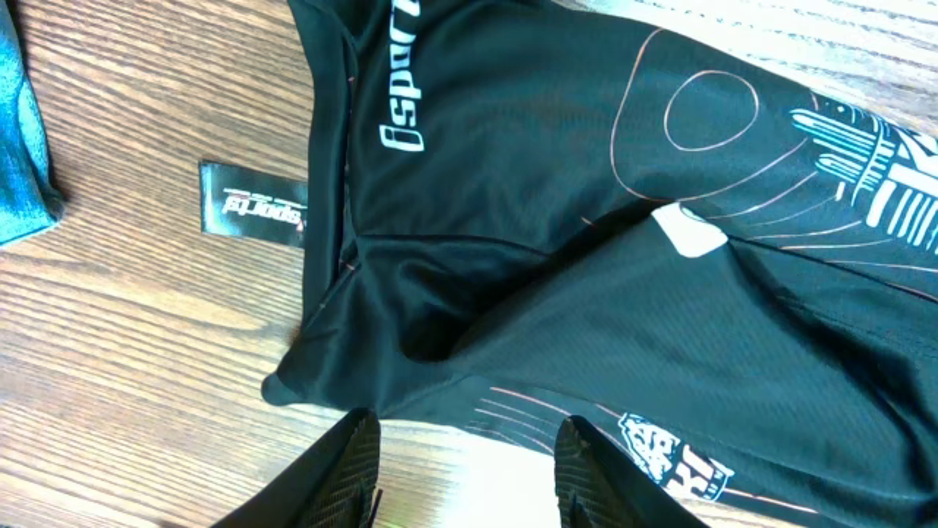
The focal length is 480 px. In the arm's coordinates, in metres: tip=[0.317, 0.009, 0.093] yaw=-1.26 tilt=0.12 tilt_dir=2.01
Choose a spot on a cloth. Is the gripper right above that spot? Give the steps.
Cloth: at (31, 200)
Going straight down, the gripper lands at: (500, 242)
Offset right in the image ≈ -0.180 m
Offset up in the image ≈ 0.013 m
Image right, in the arm's axes = (cos(yaw), sin(yaw)) = (cos(-1.26), sin(-1.26)) = (0.306, -0.952)
Image up, in the arm's axes = (-sin(yaw), cos(yaw)) = (0.952, 0.306)
Move = offset right × image right + offset up × image up = -0.180 × (0.306, -0.952) + 0.013 × (0.952, 0.306) = (-0.043, 0.175) m
Target = tip + move = (0.317, 0.009) + (-0.043, 0.175) = (0.274, 0.184) m
Distance to move = √((-0.043)² + 0.175²) = 0.180 m
Lined up (within 0.02 m)? 0.180 ≥ 0.02, so no
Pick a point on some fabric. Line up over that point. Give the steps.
Fabric: at (519, 307)
Going straight down, the gripper lands at: (500, 242)
Offset right in the image ≈ 0.009 m
Offset up in the image ≈ -0.022 m
Image right, in the arm's axes = (cos(yaw), sin(yaw)) = (cos(-1.26), sin(-1.26)) = (0.306, -0.952)
Image up, in the arm's axes = (-sin(yaw), cos(yaw)) = (0.952, 0.306)
Move = offset right × image right + offset up × image up = 0.009 × (0.306, -0.952) + (-0.022) × (0.952, 0.306) = (-0.018, -0.015) m
Target = tip + move = (0.317, 0.009) + (-0.018, -0.015) = (0.299, -0.006) m
Distance to move = √((-0.018)² + (-0.015)²) = 0.023 m
Lined up to begin with (within 0.02 m)? 0.023 ≥ 0.02, so no
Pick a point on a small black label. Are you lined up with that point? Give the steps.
Small black label: at (252, 200)
Going straight down, the gripper lands at: (500, 242)
Offset right in the image ≈ -0.101 m
Offset up in the image ≈ 0.010 m
Image right, in the arm's axes = (cos(yaw), sin(yaw)) = (cos(-1.26), sin(-1.26)) = (0.306, -0.952)
Image up, in the arm's axes = (-sin(yaw), cos(yaw)) = (0.952, 0.306)
Move = offset right × image right + offset up × image up = -0.101 × (0.306, -0.952) + 0.010 × (0.952, 0.306) = (-0.021, 0.099) m
Target = tip + move = (0.317, 0.009) + (-0.021, 0.099) = (0.296, 0.108) m
Distance to move = √((-0.021)² + 0.099²) = 0.101 m
Lined up (within 0.02 m)? 0.101 ≥ 0.02, so no
